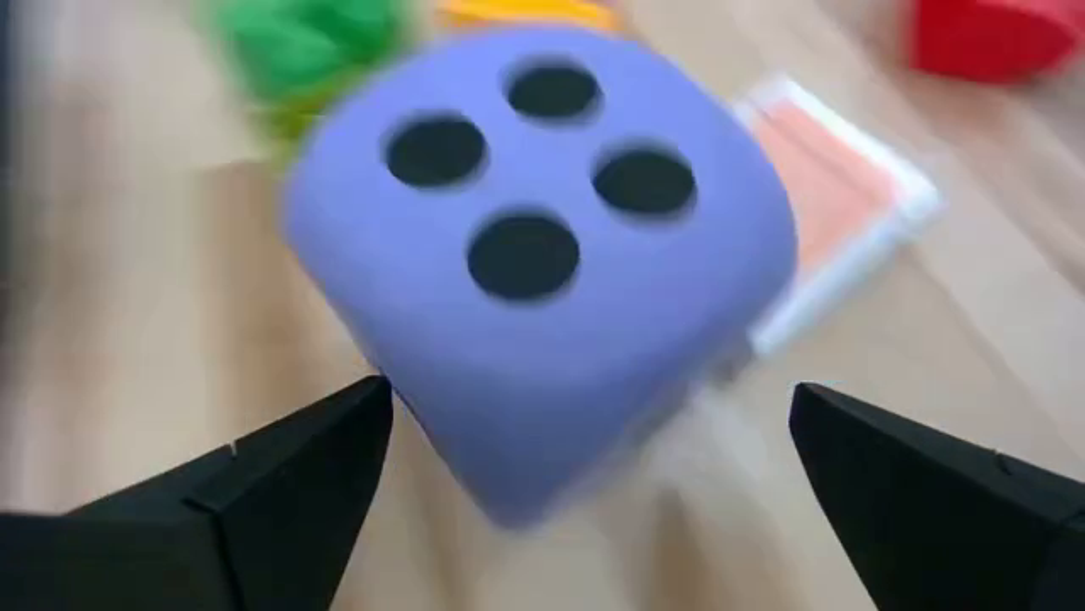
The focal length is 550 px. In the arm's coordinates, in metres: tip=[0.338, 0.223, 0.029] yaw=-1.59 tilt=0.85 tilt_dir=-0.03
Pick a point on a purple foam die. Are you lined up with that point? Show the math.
Purple foam die: pixel (534, 238)
Where the gripper would land if lowered straight down: (597, 402)
Error right in the picture ≈ -0.012 m
Error up in the picture ≈ 0.016 m
Picture right, in the arm's axes = (cos(yaw), sin(yaw)) = (cos(-1.59), sin(-1.59)) = (-0.019, -1.000)
Picture up, in the arm's axes = (-sin(yaw), cos(yaw)) = (1.000, -0.019)
Move = error right · picture right + error up · picture up = -0.012 · (-0.019, -1.000) + 0.016 · (1.000, -0.019) = (0.016, 0.012) m
Target = tip + move = (0.338, 0.223) + (0.016, 0.012) = (0.354, 0.235) m
Length of the move = √(0.016² + 0.012²) = 0.02000 m
Lined up (within 0.02 m)? 0.02000 ≥ 0.02, so no
